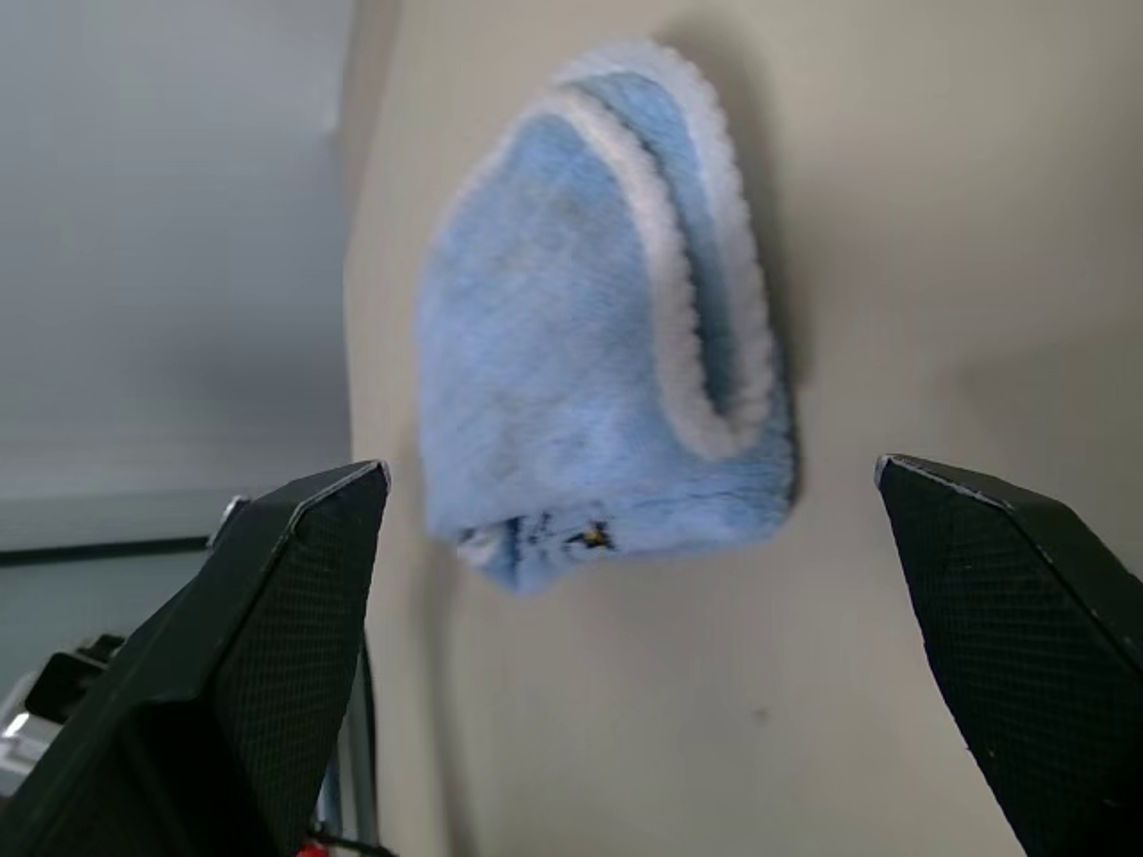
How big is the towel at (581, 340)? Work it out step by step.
Actual span ≈ 11.2 cm
Edge pixels: (531, 108), (629, 556)
Span in pixels = √((629 − 531)² + (556 − 108)²) = 459 px
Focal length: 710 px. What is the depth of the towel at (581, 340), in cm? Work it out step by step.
Depth = focal length × actual span ÷ span in pixels = 710 × 11.2 ÷ 459 = 17.3 cm
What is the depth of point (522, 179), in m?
0.177
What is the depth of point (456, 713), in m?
0.372
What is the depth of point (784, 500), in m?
0.142
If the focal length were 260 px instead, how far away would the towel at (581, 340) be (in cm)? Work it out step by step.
Depth = focal length × actual span ÷ span in pixels = 260 × 11.2 ÷ 459 = 6.3 cm
